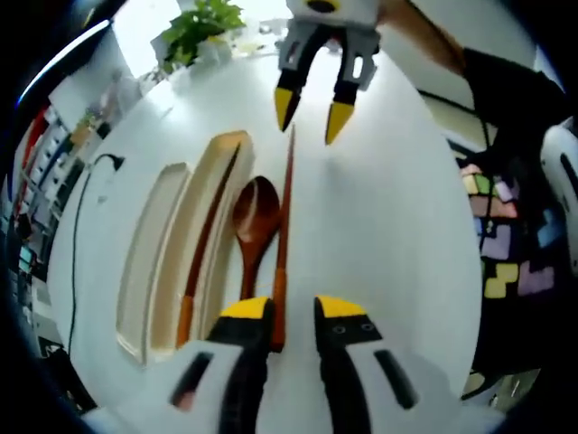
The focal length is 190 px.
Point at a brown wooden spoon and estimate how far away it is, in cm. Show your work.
Pixel: (254, 212)
Endpoints: (257, 176), (257, 277)
Apparent size = 277 − 176 = 101 px
Physical size ≈ 8.2 cm
Depth = focal length × physical size ÷ apparent size = 190 × 8.2 ÷ 101 = 15.4 cm
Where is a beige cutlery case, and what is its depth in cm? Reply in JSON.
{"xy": [226, 161], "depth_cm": 19.9}
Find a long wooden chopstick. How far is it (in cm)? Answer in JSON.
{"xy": [284, 235], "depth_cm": 14.6}
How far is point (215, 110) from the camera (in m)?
0.281
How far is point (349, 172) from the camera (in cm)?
17.1
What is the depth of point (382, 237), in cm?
13.7
